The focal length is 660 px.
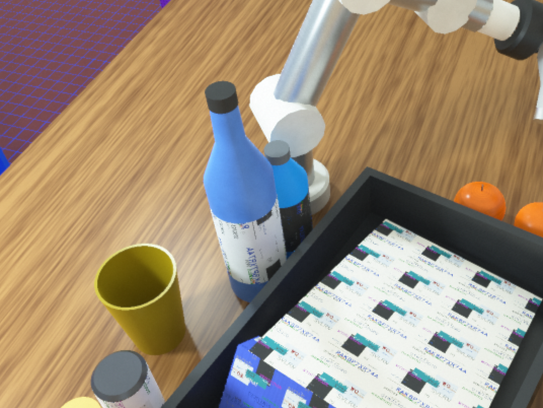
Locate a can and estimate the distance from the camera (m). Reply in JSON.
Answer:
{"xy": [131, 397], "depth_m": 0.622}

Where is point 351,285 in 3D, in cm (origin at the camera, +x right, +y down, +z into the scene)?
(8.7, 8.9, 72.5)

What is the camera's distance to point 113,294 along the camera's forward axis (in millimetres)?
772

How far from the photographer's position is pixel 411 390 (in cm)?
61.7

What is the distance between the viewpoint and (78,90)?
2507 millimetres

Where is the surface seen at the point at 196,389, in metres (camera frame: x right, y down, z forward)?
(-0.076, 0.188, 0.689)

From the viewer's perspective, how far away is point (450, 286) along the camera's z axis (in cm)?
75.0

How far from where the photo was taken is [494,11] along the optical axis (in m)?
0.87

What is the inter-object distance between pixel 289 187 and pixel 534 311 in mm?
315

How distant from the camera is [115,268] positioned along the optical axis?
0.77 m

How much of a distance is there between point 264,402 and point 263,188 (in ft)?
0.71

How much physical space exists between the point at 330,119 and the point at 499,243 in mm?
372

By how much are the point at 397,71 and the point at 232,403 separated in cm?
65.8

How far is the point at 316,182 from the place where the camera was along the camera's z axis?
91.3 centimetres

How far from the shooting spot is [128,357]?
644 millimetres
